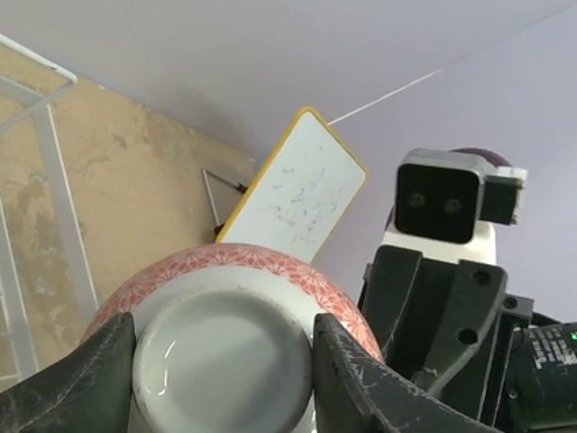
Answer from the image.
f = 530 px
Is the surface at <255, 46> less than 32 centimetres away from where the picture was taken?
Answer: No.
the surface at <302, 418> vs the surface at <576, 311>, which is further away
Answer: The surface at <576, 311>.
how far away is the surface at <188, 353> from the camera in this shot
Report lengths in centimeters.
Answer: Approximately 13.4 centimetres.
Need depth of the surface at <138, 346> from the camera. Report lengths in centimeters.
Answer: Approximately 12.5 centimetres.
Checking: how far is the surface at <188, 353> from the surface at <255, 46> (centimeters)?
Answer: Approximately 58.1 centimetres.
What is the depth value of the surface at <165, 89> (centimeters)?
Answer: Approximately 67.5 centimetres.
Can you tell how far the surface at <266, 379> is from the camera (centimeters)?
Answer: Approximately 13.4 centimetres.
